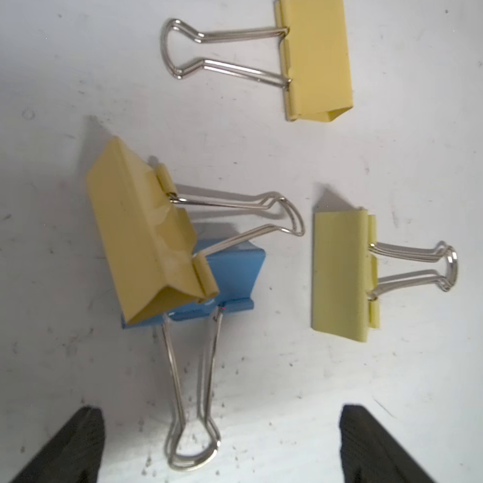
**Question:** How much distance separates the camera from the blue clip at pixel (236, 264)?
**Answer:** 122 mm

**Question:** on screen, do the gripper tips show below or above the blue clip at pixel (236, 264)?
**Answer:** Below

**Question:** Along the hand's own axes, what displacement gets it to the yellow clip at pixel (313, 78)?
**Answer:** Right by 39 mm; up by 77 mm; forward by 95 mm

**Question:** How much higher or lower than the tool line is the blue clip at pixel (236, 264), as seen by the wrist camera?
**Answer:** Up by 23 mm

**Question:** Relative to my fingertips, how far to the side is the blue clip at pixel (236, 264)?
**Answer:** Right by 5 mm

